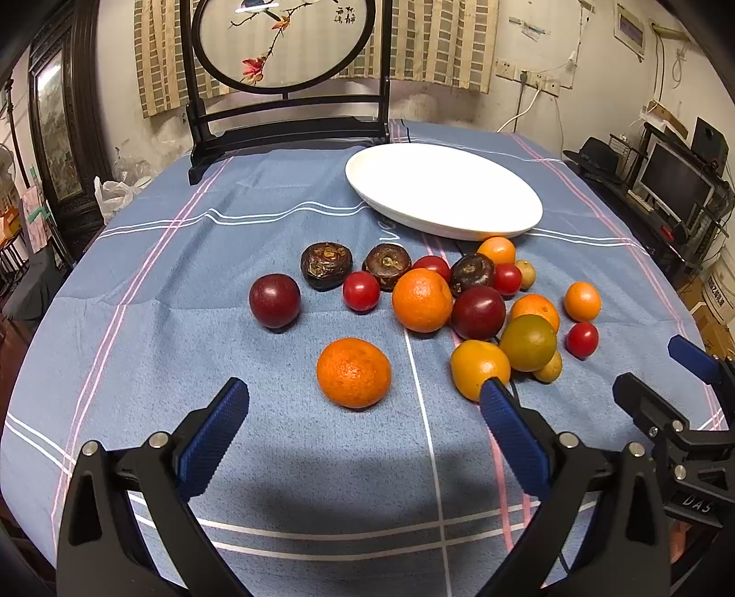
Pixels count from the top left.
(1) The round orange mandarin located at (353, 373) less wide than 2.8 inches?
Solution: Yes.
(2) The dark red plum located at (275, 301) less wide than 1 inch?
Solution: No.
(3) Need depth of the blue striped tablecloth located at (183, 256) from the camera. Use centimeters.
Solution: Approx. 25.4 centimeters.
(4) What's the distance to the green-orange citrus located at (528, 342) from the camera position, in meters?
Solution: Approx. 0.152 meters.
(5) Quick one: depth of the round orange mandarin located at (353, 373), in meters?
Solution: Approx. 0.149 meters.
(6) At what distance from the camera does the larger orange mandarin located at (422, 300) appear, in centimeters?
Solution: Approx. 18.2 centimeters.
